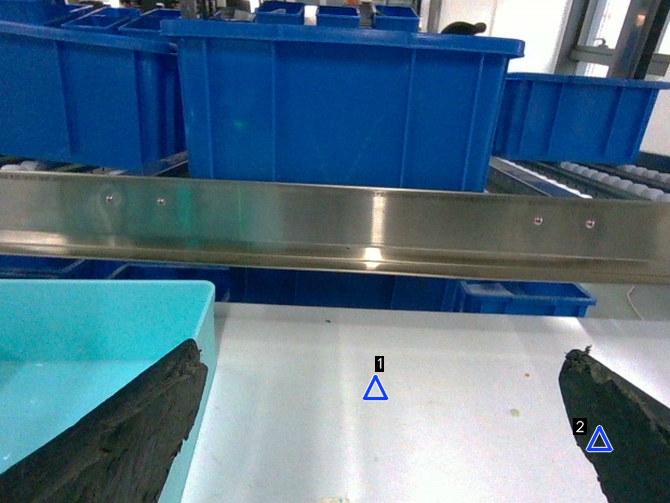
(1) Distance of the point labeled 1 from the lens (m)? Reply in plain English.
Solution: Around 0.460 meters.
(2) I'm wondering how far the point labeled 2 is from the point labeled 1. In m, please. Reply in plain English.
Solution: 0.389 meters or so.
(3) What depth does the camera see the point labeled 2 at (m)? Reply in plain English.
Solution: Somewhere near 0.086 meters.
